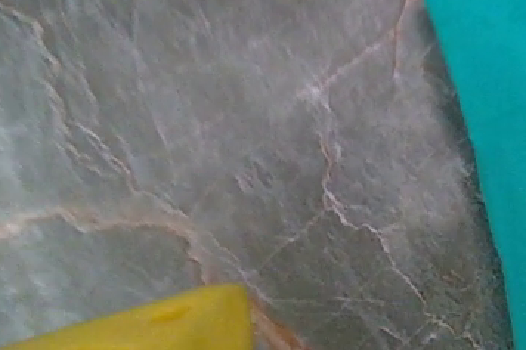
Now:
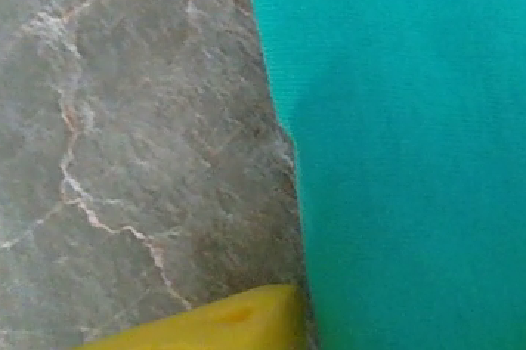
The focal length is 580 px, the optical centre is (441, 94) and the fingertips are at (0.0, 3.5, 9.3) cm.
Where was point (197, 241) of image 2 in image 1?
[410, 232]
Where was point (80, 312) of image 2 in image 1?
[338, 286]
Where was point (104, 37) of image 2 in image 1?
[345, 97]
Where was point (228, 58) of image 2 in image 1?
[421, 105]
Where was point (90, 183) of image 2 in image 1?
[341, 195]
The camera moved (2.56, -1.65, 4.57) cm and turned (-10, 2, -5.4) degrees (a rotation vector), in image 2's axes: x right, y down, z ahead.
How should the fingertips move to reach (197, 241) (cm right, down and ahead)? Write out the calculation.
Same point in image 1: (410, 232)
Lens distortion: small
With the camera's turn undone = (410, 232) rotated by (10, -2, 5.4) degrees = (383, 124)
Parallax in x = 383 - 197 = 186 px
Pixels from centre = 383 - 441 = -58 px
Depth = (focal length · move right - pixels from centre · move ahead) / parallax = (580 · 2.56 - (-58) · 4.57) / 186 = (1484.8 - (-265.06)) / 186 = 1749.86 / 186 = 9.4 cm
Right of the camera = (x - centre x) · depth / focal length = (197 - 441) · 9.4 / 580 = -4.0 cm
Down from the camera = (y - centre y) · depth / focal length = (241 - 94) · 9.4 / 580 = 2.4 cm
From the fingertips = (right, down, depth) - fingertips = (-4.0, 2.4, 9.4) - (0.0, 3.5, 9.3) = (-4.0, -1.1, 0.1) cm
Is that point where the fingertips would close? maybe
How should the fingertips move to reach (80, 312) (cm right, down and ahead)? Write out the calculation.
Same point in image 1: (338, 286)
Lens distortion: small
With the camera's turn undone = (338, 286) rotated by (10, -2, 5.4) degrees = (309, 169)
Parallax in x = 309 - 80 = 229 px
Pixels from centre = 309 - 441 = -132 px
Depth = (focal length · move right - pixels from centre · move ahead) / parallax = (580 · 2.56 - (-132) · 4.57) / 229 = (1484.8 - (-603.24)) / 229 = 2088.04 / 229 = 9.1 cm
Right of the camera = (x - centre x) · depth / focal length = (80 - 441) · 9.1 / 580 = -5.7 cm
Down from the camera = (y - centre y) · depth / focal length = (312 - 94) · 9.1 / 580 = 3.4 cm
From the fingertips = (right, down, depth) - fingertips = (-5.7, 3.4, 9.1) - (0.0, 3.5, 9.3) = (-5.7, -0.1, -0.2) cm
Is that point where the fingertips would close? no
